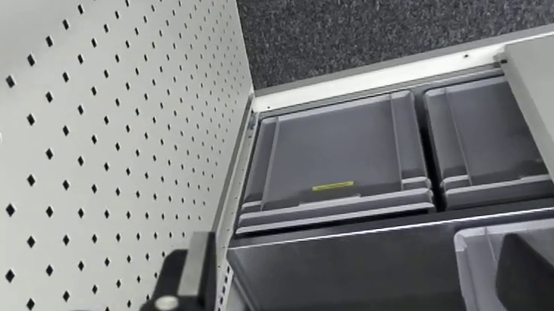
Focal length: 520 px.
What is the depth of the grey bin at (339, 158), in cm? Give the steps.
Actual size ~ 38.6 cm
Opposite edges: (249, 172), (422, 149)
Size in pixels = sqrt((422 - 249)**2 + (172 - 149)**2) = 175 px
Depth = focal length * actual size / size in pixels = 520 * 38.6 / 175 = 114.7 cm
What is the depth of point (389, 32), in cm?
126.3
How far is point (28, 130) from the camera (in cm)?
45.5
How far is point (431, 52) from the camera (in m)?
1.27
